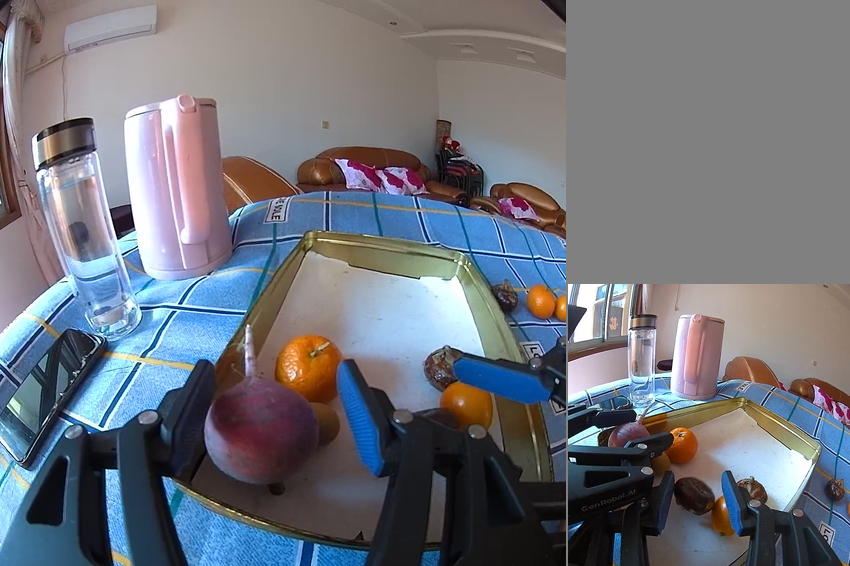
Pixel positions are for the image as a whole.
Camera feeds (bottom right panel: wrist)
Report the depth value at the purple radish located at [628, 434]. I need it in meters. Approx. 0.126 m.
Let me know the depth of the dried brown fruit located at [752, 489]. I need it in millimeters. Approx. 143 mm.
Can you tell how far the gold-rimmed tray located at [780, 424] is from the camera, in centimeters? Approx. 26.1 cm.
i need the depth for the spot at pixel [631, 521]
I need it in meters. Approx. 0.053 m.
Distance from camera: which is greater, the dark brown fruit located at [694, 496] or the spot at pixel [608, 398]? The spot at pixel [608, 398].
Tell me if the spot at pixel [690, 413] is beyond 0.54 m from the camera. Nope.
